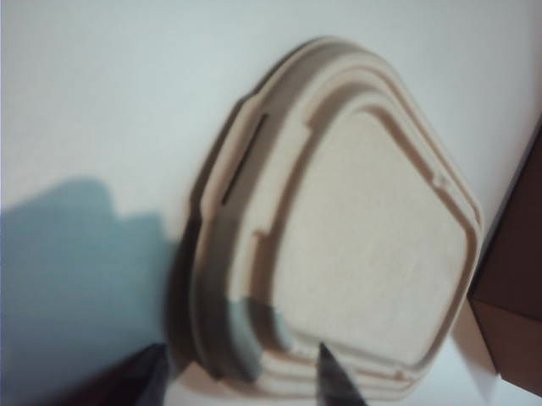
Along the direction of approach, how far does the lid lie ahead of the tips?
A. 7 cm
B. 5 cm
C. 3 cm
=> B
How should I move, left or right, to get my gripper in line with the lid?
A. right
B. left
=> A
